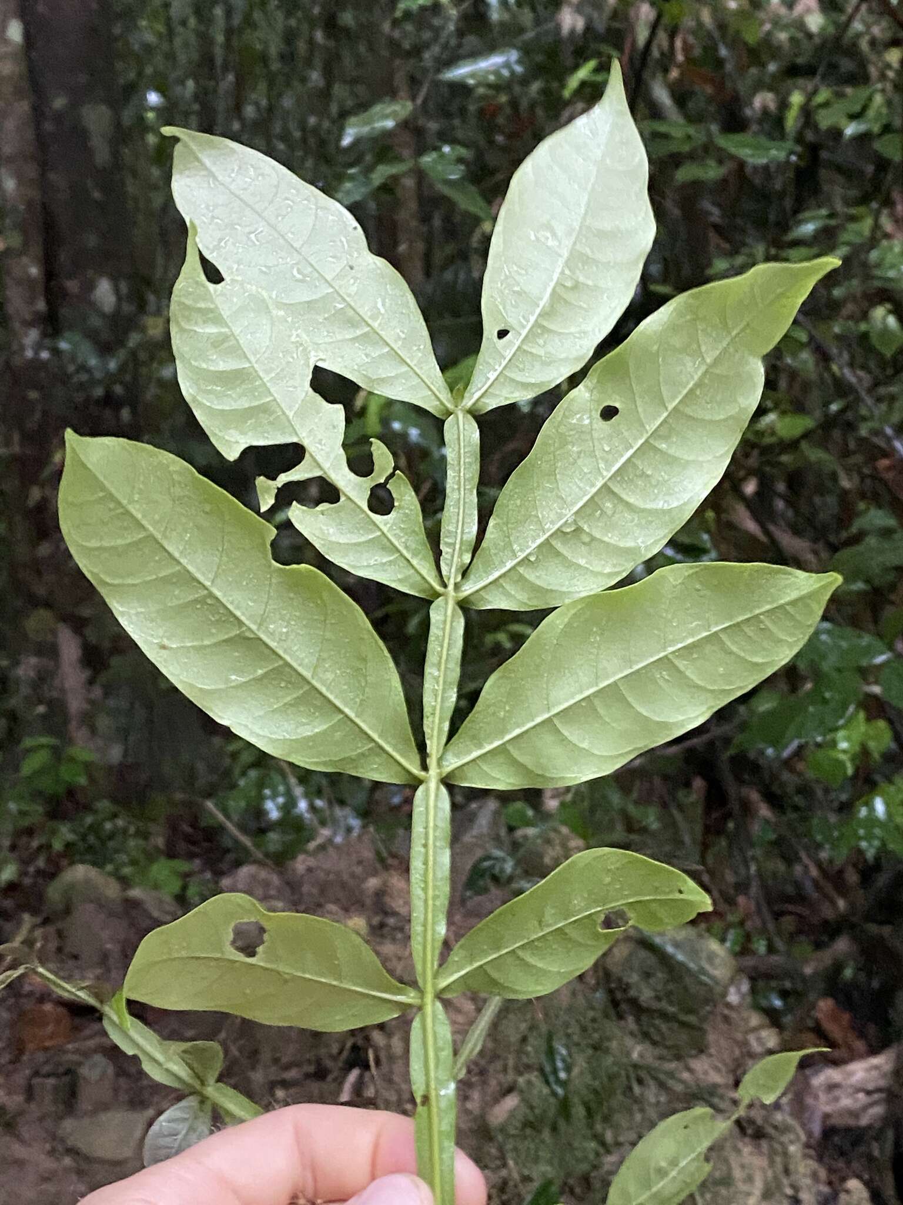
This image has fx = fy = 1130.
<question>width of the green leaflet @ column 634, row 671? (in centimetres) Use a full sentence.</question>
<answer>Edge to edge, the green leaflet @ column 634, row 671 spans 3.0 centimetres.</answer>
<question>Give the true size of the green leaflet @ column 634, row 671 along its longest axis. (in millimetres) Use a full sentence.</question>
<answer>Measured end to end, the green leaflet @ column 634, row 671 is approximately 83 millimetres.</answer>
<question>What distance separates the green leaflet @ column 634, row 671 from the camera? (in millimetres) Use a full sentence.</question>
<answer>From the viewpoint of this photo, the green leaflet @ column 634, row 671 is 216 millimetres away.</answer>
